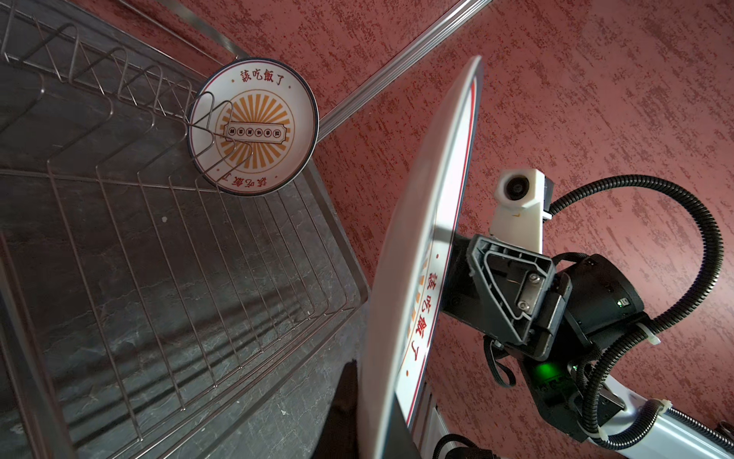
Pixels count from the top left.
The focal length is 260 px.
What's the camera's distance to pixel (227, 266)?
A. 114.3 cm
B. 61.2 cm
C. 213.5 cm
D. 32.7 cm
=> D
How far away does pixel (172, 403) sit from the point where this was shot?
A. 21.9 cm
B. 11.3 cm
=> A
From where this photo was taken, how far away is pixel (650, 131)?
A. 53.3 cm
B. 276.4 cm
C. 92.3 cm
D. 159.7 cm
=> A
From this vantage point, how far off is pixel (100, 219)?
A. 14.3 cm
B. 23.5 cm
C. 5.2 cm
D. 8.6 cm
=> B
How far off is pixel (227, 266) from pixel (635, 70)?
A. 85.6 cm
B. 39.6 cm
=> A
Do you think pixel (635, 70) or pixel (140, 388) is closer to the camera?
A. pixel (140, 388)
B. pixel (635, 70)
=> A
